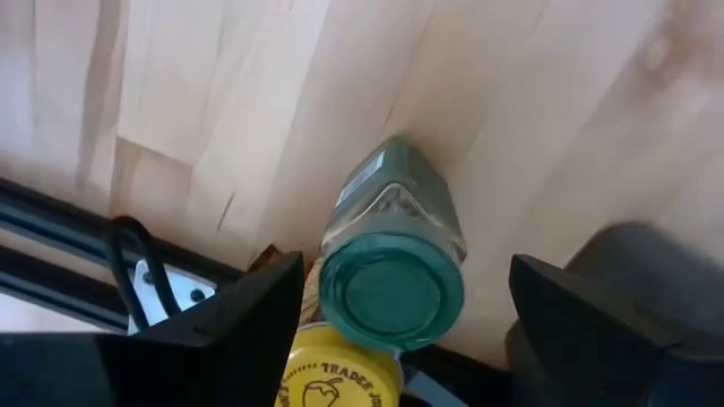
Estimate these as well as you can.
Prompt: What's the depth to the yellow-lid jar near 339,379?
Response: ~0.127 metres.

Prompt: Is the green-lid jar near 391,285 at a shallower depth than pixel 648,380?
Response: No.

Prompt: Please report the distance between the lens and pixel 449,292.
Response: ~0.108 metres.

Prompt: Tell me the distance from the camera to pixel 93,167.
Response: ~0.223 metres.

Prompt: For this image, determine the depth of pixel 187,83.
Response: ~0.197 metres.

Prompt: Find the depth of pixel 160,227.
Response: ~0.237 metres.

Prompt: please estimate depth for pixel 472,103
Response: ~0.189 metres.

Prompt: Please determine how far apart the yellow-lid jar near 339,379 and the green-lid jar near 391,285 are.
Response: ~0.044 metres.

